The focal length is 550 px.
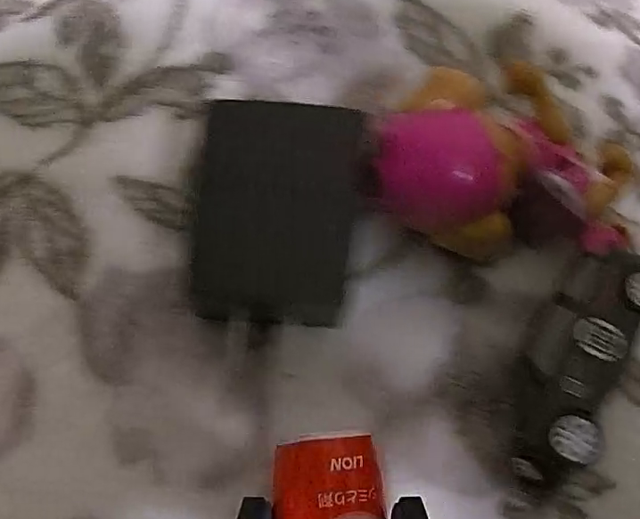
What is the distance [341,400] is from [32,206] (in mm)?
110

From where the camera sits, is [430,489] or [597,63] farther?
[597,63]

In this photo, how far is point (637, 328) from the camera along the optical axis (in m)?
0.12

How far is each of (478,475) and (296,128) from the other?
100 mm

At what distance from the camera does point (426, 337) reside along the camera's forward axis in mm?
145

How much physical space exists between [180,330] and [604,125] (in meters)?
0.16

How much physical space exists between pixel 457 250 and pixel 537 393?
0.05 metres

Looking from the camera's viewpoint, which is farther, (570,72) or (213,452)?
(570,72)

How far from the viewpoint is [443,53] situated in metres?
0.18

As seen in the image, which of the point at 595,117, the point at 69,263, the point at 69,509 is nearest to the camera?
the point at 69,509

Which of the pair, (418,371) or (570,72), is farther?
(570,72)

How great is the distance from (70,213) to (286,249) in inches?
2.90

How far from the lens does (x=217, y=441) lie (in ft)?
0.43

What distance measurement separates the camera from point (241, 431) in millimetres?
132

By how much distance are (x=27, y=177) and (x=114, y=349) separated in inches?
2.62

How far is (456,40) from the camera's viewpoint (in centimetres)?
18.6

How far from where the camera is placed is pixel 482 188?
12.9cm

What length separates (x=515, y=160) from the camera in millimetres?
136

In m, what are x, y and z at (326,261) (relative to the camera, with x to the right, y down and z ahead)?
(0.001, 0.000, 0.123)

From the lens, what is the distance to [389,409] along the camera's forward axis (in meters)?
0.14

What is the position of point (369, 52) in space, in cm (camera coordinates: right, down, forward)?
(1.7, -7.3, 18.1)

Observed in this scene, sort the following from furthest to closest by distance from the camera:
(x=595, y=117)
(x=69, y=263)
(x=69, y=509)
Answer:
1. (x=595, y=117)
2. (x=69, y=263)
3. (x=69, y=509)

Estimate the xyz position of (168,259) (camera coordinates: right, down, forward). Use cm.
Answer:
(-4.2, -0.1, 14.8)
